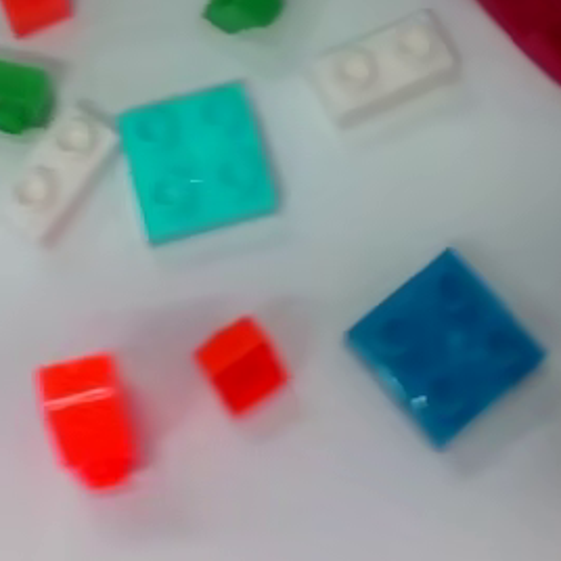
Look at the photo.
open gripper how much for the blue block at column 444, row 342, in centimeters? Approximately 3.2 centimeters
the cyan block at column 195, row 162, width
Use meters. Approximately 0.033 meters
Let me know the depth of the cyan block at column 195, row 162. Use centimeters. Approximately 29.9 centimeters
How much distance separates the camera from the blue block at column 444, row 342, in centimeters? Approximately 27.8 centimeters
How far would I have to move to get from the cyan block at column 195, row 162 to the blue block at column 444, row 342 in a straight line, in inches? Approximately 2.8 inches
